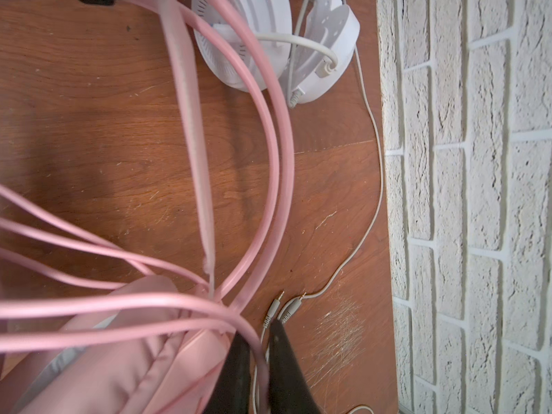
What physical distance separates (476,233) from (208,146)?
463 millimetres

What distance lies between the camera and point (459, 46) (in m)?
0.380

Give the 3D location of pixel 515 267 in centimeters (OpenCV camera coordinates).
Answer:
(37.7, 8.9, 39.8)

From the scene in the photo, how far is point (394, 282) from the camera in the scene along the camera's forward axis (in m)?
0.552

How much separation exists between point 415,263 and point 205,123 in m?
0.492

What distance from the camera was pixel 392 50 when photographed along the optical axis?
1.458 ft

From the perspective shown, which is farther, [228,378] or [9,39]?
[9,39]

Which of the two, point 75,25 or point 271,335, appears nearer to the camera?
point 271,335

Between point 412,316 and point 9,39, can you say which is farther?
point 412,316

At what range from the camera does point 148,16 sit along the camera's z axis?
19.4 centimetres

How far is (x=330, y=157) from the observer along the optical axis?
0.362 m

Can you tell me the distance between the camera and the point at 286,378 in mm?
66

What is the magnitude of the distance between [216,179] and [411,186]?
403mm

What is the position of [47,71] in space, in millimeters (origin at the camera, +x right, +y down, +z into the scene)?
(-167, -93, 156)

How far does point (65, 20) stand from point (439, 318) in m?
0.686

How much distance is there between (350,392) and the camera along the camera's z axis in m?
0.442

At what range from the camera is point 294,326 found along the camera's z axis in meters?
0.336
